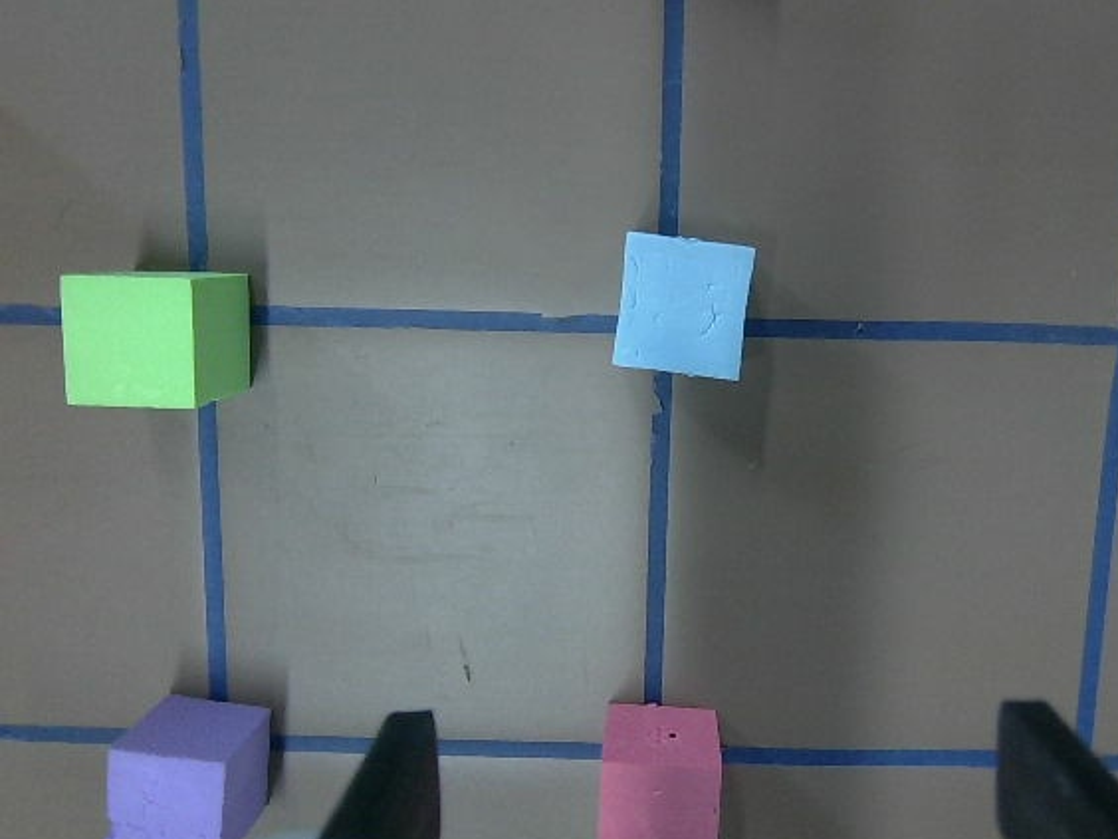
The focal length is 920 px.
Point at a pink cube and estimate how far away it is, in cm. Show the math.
Location: (661, 782)
Endpoints: (602, 784), (720, 790)
Size in the image = sqrt((720 - 602)^2 + (790 - 784)^2) = 118 px
Physical size ≈ 5.8 cm
Depth = focal length * physical size / size in the image = 920 * 5.8 / 118 = 45.2 cm
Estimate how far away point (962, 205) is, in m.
0.46
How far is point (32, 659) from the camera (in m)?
0.51
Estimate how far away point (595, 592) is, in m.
0.50
